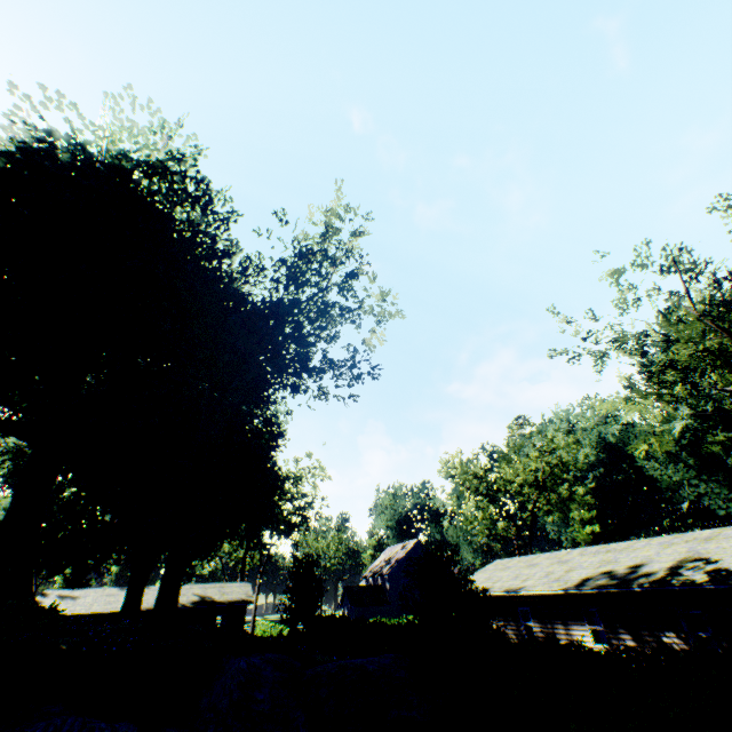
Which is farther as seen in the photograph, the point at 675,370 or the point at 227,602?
the point at 227,602

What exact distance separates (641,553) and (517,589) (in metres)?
7.09

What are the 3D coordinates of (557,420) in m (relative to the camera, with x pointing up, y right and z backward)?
(-11.56, 40.76, -77.88)

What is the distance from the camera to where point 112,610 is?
36250mm

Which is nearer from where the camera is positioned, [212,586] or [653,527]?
[212,586]

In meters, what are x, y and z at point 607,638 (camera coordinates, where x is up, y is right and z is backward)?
(-13.45, 11.93, -18.05)

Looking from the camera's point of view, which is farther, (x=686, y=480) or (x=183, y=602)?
(x=686, y=480)

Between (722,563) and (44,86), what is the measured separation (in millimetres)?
34410

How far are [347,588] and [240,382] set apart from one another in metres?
44.9

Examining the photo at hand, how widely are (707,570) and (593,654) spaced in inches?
361

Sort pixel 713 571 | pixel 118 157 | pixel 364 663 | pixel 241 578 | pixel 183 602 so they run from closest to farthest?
pixel 364 663
pixel 713 571
pixel 118 157
pixel 183 602
pixel 241 578

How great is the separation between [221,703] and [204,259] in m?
18.8

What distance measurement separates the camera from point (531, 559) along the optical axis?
91.4 feet

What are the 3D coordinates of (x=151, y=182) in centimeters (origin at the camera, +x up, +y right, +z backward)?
(1050, -1227, -2094)

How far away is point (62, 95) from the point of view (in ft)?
52.0

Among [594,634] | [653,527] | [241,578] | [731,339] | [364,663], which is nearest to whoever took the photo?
[364,663]

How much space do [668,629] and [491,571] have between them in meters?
15.0

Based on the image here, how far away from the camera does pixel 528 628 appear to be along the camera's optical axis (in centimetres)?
2997

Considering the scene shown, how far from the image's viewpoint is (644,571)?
17234 mm

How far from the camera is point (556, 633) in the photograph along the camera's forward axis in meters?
20.7

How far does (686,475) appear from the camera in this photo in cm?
5444

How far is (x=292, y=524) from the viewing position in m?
57.4

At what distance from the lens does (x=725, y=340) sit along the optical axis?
2361 cm
